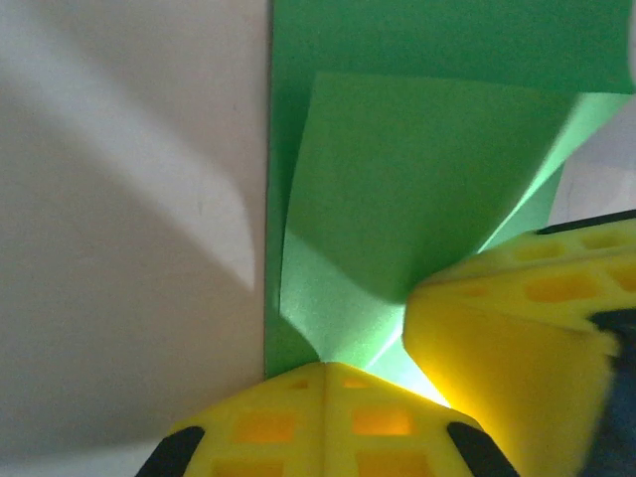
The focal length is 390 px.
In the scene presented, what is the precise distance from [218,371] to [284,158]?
44 mm

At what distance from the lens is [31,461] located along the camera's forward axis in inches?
2.50

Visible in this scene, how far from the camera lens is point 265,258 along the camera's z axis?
0.241 feet

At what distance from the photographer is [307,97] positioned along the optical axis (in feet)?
0.211

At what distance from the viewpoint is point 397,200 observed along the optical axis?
0.078 m

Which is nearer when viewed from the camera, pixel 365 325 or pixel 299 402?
pixel 299 402

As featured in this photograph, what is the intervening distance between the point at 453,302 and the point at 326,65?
4.7cm

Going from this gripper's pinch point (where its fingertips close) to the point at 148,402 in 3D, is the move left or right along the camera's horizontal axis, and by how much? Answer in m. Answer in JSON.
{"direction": "left", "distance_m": 0.033}

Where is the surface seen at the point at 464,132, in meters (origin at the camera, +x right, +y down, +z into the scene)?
(0.028, -0.020, 0.076)

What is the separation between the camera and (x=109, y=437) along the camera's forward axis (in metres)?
0.069

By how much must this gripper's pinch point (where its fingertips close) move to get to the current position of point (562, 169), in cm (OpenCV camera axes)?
(7.2, -5.6, 2.4)

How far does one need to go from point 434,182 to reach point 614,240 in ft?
0.126

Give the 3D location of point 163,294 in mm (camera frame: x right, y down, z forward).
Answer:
(-26, 10, 66)

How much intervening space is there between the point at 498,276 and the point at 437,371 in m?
0.022

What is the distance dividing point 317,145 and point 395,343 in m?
0.059

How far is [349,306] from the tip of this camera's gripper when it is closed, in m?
0.022

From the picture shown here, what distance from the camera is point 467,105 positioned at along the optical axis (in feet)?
0.241

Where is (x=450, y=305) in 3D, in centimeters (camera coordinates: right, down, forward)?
(2.4, 1.2, 7.1)

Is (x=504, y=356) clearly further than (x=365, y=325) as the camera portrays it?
No

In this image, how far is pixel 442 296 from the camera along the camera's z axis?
75mm

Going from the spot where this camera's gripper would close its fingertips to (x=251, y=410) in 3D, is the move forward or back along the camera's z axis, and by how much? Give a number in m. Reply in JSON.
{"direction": "back", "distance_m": 0.024}

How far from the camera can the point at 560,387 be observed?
0.055 metres

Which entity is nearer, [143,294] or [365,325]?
[143,294]

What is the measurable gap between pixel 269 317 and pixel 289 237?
18mm

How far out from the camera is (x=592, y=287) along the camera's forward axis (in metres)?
0.065
